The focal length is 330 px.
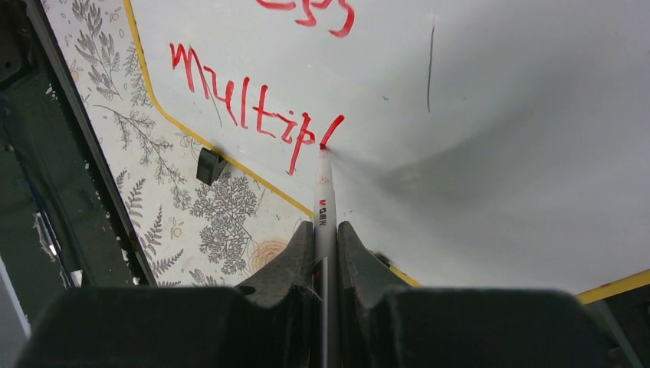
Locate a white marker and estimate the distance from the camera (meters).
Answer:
(325, 207), 0.146 meters

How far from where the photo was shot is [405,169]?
0.170 meters

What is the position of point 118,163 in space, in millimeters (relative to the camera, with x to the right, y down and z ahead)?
(-188, -22, 295)

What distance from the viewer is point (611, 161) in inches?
4.62

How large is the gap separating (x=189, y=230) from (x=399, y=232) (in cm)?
18.3

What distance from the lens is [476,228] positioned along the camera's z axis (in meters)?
0.170

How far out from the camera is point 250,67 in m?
0.181

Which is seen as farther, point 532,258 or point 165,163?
point 165,163

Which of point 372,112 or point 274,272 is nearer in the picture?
point 274,272

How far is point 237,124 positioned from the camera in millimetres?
221

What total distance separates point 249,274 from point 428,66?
0.216m

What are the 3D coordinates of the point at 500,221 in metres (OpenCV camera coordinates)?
(0.083, 0.016, 0.159)

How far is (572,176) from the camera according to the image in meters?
0.129

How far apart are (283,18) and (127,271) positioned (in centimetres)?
26.3

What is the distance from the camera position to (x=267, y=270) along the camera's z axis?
9.0 centimetres

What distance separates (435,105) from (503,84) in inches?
1.07

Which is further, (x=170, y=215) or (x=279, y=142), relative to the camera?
(x=170, y=215)

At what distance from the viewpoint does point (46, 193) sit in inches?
12.04
